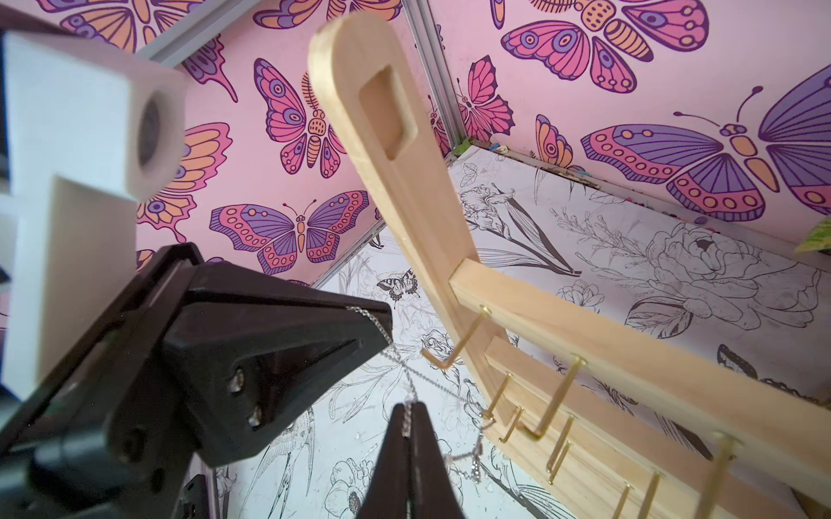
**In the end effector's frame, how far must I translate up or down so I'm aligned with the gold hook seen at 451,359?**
Down by 0.03 m.

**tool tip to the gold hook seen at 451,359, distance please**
0.06 m.

